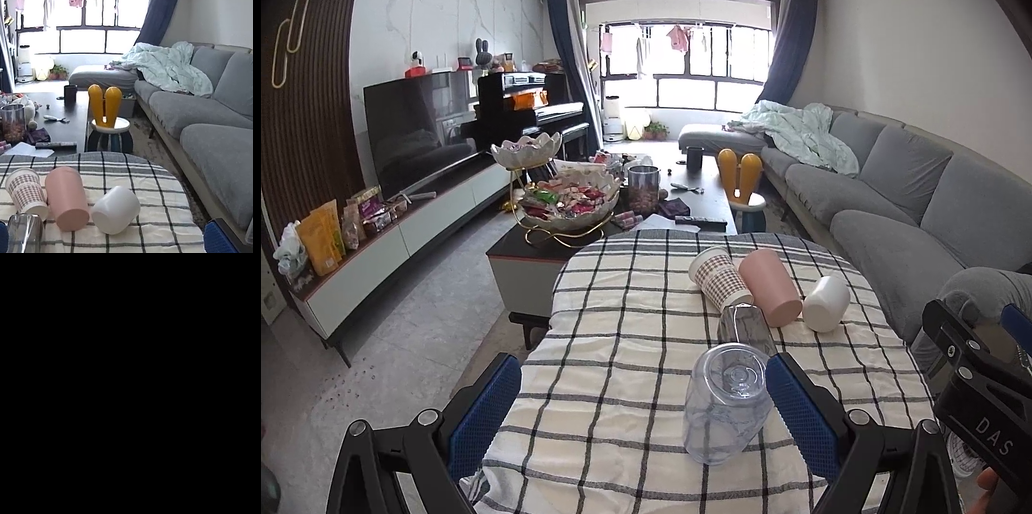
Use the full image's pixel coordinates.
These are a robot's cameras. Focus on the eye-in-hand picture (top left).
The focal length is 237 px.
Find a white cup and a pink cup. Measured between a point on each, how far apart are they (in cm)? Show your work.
White cup: at (116, 210), depth ~ 37.1 cm
Pink cup: at (67, 199), depth ~ 38.9 cm
Gap across the image ~ 8.2 cm
Depth gap = 38.9 - 37.1 = 1.8 cm
Total distance = sqrt(gap across the image**2 + depth gap**2) = sqrt(8.2**2 + 1.8**2) = 8.4 cm
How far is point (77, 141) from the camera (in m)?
0.94
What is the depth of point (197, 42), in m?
2.81
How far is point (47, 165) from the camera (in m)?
0.58
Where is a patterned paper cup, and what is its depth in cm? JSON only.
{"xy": [27, 193], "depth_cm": 39.7}
